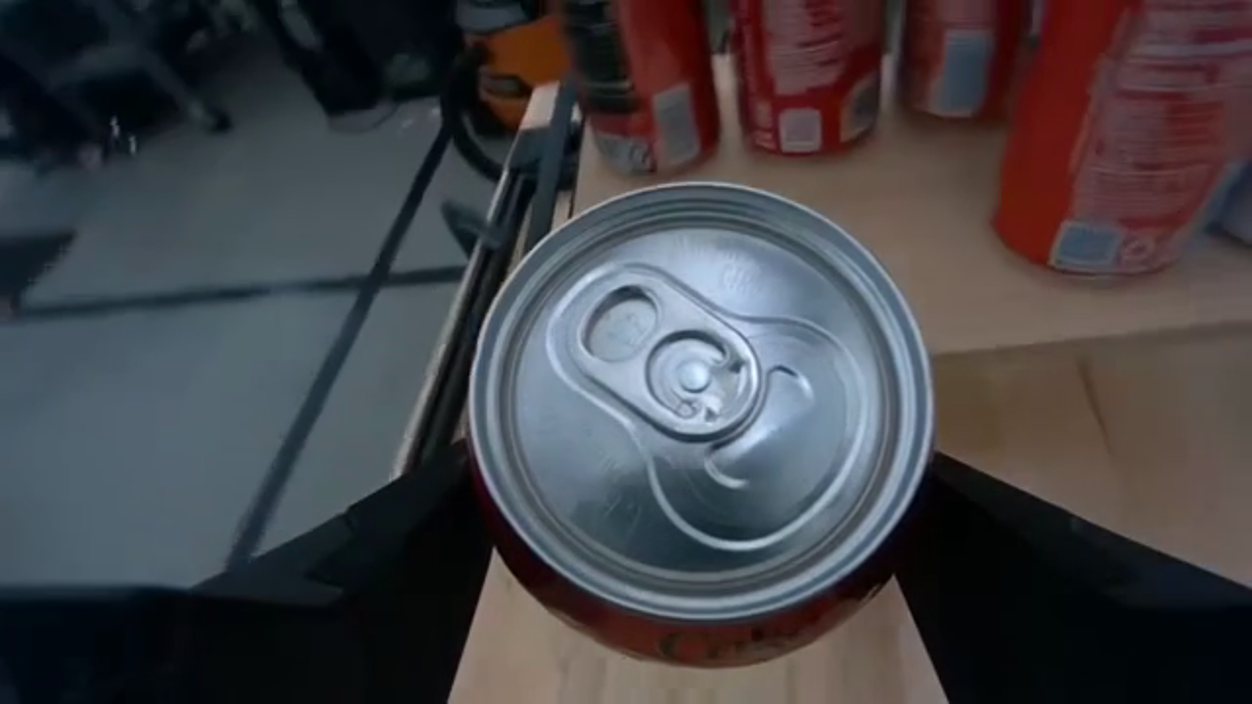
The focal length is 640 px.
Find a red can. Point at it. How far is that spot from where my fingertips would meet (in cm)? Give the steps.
Where the fingertips would meet: at (688, 468), depth ≈ 11.0 cm
Red can: at (636, 40), depth ≈ 25.7 cm
Ahead = object depth - fingertip depth = 25.7 - 11.0 = 14.7 cm
Right of the fingertips ≈ -0.7 cm
Down from the fingertips ≈ -14.8 cm
Distance = √(ahead² + right² + down²) = √(14.7² + (-0.7)² + (-14.8)²) = 20.9 cm
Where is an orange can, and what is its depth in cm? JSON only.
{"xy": [963, 32], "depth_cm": 24.7}
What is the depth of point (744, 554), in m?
0.075
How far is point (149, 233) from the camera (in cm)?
250.3
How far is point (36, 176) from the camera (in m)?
3.118
